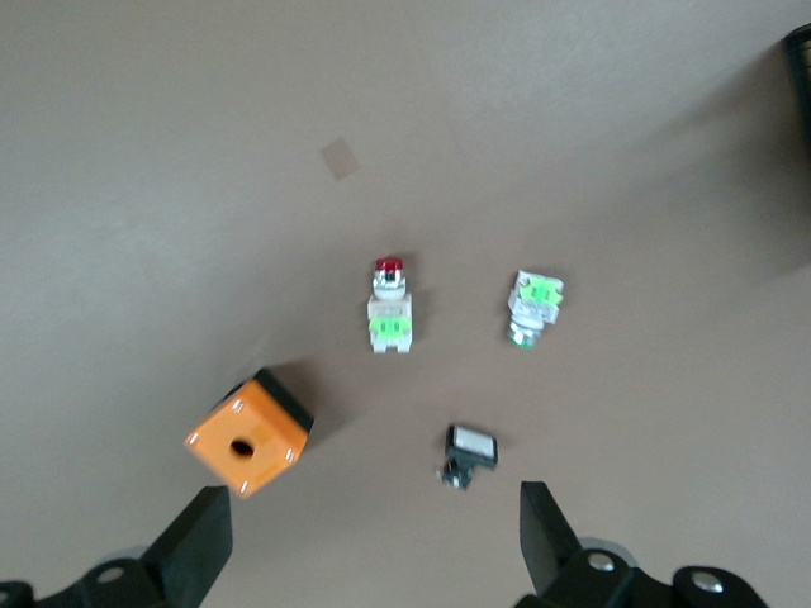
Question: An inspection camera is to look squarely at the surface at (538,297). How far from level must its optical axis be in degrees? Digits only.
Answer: 82

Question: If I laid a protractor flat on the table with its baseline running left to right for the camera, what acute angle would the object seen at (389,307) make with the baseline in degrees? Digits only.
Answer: 90

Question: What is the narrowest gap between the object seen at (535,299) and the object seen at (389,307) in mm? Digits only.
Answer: 82

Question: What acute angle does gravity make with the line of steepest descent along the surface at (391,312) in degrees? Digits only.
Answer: 88

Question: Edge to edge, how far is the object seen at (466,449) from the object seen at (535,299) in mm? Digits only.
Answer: 99

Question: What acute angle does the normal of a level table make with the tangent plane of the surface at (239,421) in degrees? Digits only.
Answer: 88

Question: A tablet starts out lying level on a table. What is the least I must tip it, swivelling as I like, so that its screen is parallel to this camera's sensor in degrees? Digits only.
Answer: 18

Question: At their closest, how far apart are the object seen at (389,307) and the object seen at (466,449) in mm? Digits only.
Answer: 91

